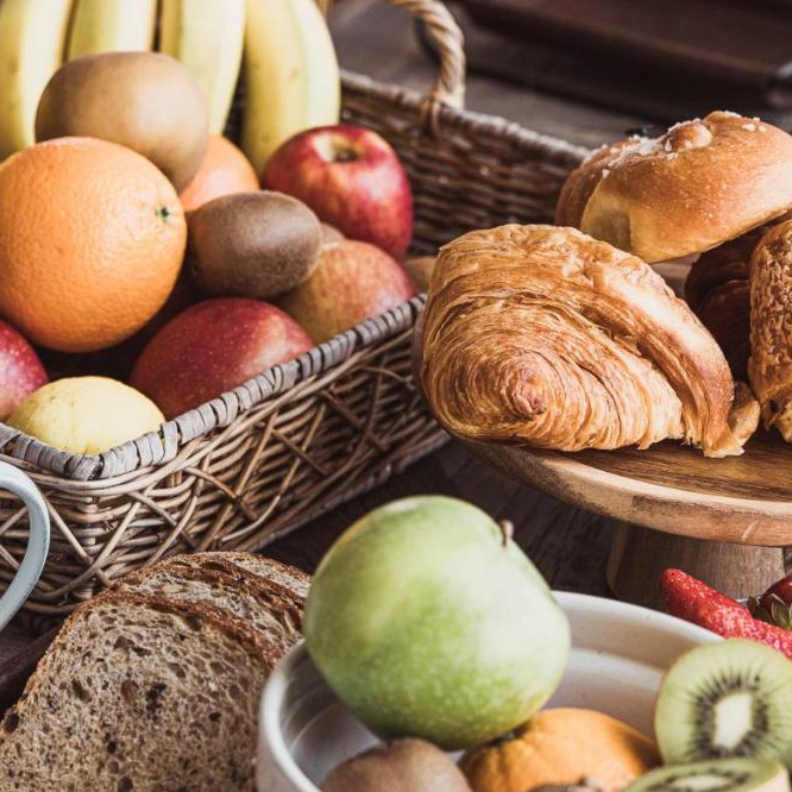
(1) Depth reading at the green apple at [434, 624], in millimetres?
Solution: The image puts the green apple at [434, 624] at a depth of 749 mm.
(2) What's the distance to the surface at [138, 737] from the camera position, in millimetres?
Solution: In this image, the depth of the surface at [138, 737] is roughly 874 mm.
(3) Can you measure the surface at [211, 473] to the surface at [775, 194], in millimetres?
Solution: A string stretched from the surface at [211, 473] to the surface at [775, 194] would measure 260 mm.
